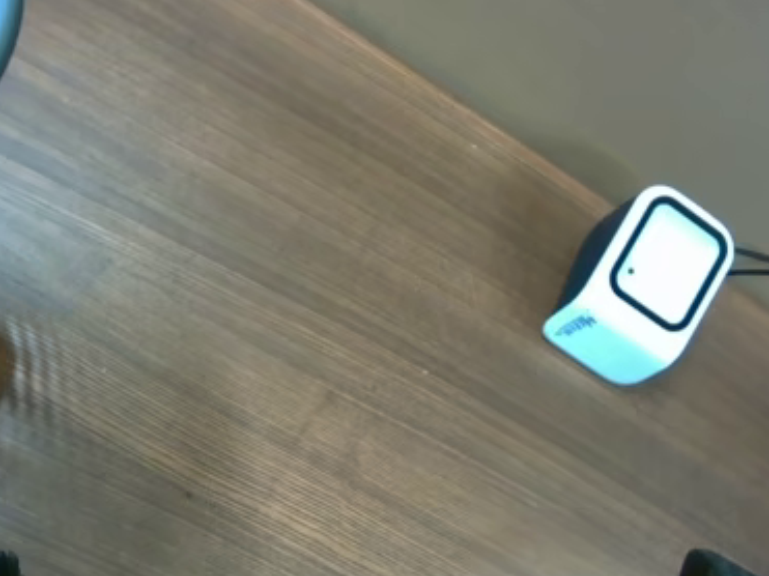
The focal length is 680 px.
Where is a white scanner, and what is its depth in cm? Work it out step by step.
Location: (653, 264)
Opposite edges: (593, 370), (688, 200)
Span in the image = √((688 − 593)² + (370 − 200)²) = 195 px
Real span ≈ 14.1 cm
Distance = focal length × real span / span in the image = 680 × 14.1 / 195 = 49.2 cm
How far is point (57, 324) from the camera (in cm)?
41.5
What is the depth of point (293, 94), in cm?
51.7
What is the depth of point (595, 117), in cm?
53.5
